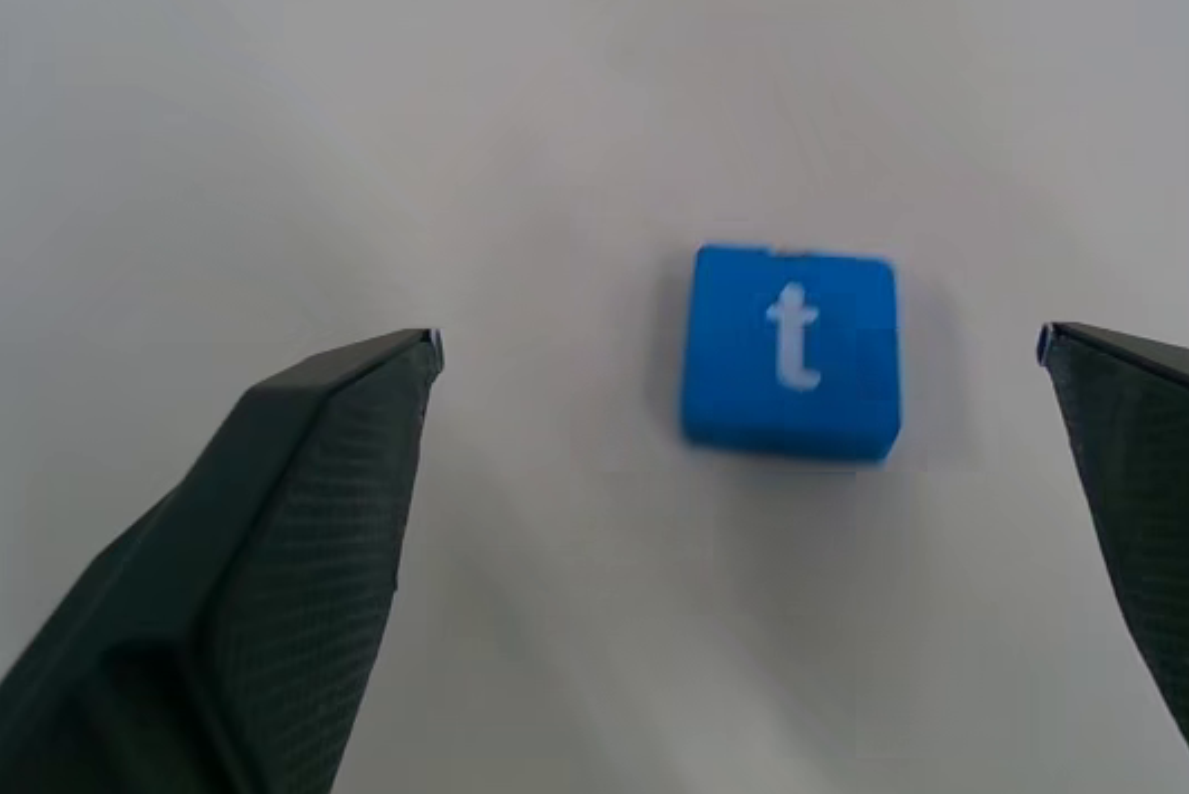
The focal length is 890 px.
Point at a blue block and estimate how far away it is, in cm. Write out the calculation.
Location: (790, 361)
Opposite edges: (686, 344), (898, 363)
Apparent span = sqrt((898 - 686)^2 + (363 - 344)^2) = 213 px
True span: about 3.2 cm
Distance from the camera = focal length * true span / apparent span = 890 * 3.2 / 213 = 13.4 cm
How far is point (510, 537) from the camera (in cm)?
12.0
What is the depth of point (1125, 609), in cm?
8.6
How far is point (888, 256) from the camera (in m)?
0.149
